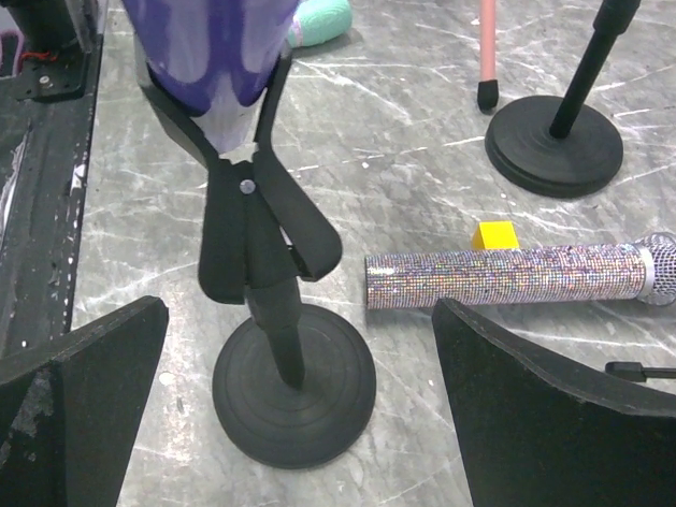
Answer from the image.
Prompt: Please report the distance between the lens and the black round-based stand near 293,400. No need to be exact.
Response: 31 centimeters.

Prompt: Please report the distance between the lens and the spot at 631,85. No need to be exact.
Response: 48 centimeters.

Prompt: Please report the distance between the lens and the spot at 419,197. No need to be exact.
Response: 41 centimeters.

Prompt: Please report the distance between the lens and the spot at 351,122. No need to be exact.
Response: 46 centimeters.

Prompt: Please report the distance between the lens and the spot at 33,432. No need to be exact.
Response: 8 centimeters.

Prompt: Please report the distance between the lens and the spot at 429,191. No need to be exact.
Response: 41 centimeters.

